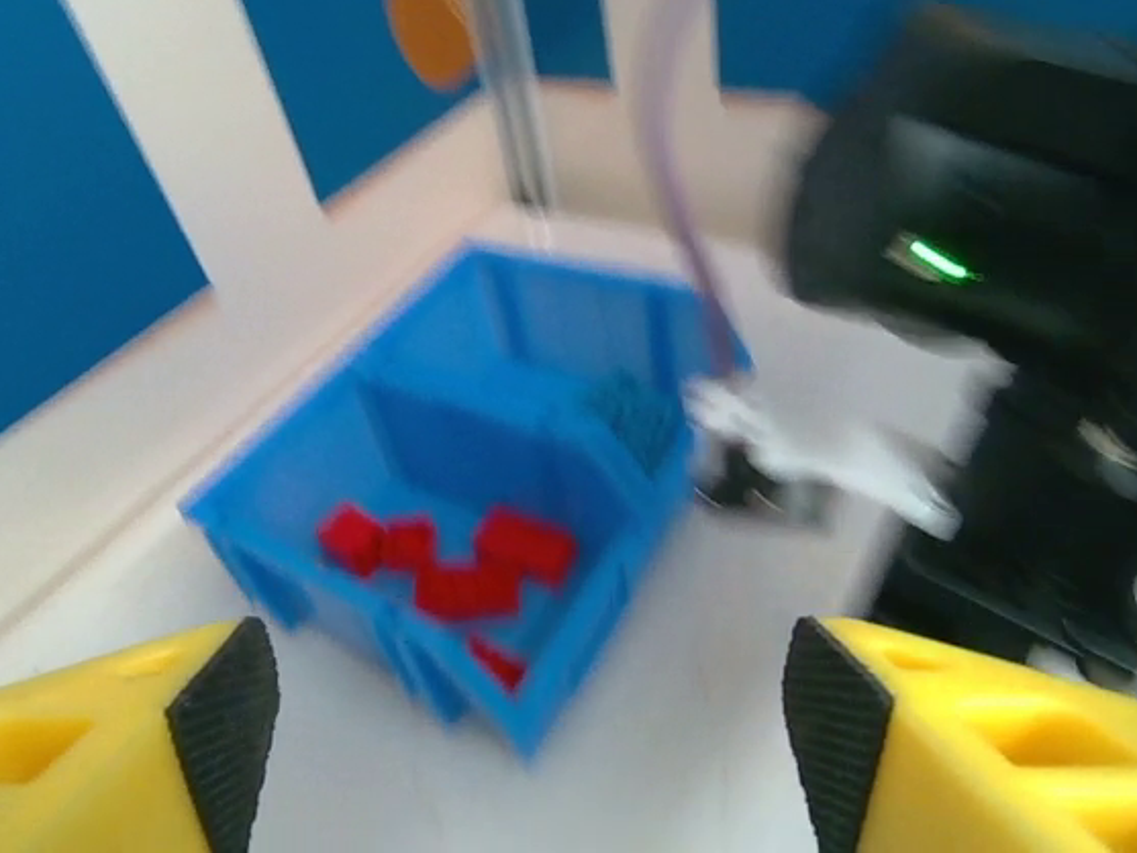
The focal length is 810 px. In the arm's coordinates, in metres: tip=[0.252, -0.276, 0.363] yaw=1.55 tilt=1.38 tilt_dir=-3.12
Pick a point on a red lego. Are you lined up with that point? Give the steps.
Red lego: at (529, 545)
Spot straight below the gripper: below the picture
Gap right in the picture ≈ -0.062 m
Gap up in the picture ≈ 0.289 m
Picture right, in the arm's axes = (cos(yaw), sin(yaw)) = (cos(1.55), sin(1.55)) = (0.021, 1.000)
Picture up, in the arm's axes = (-sin(yaw), cos(yaw)) = (-1.000, 0.021)
Move = gap right × picture right + gap up × picture up = -0.062 × (0.021, 1.000) + 0.289 × (-1.000, 0.021) = (-0.290, -0.056) m
New position = tip + move = (0.252, -0.276) + (-0.290, -0.056) = (-0.038, -0.332) m
Distance to move = √((-0.290)² + (-0.056)²) = 0.295 m
Lined up (within 0.02 m)? 0.295 ≥ 0.02, so no
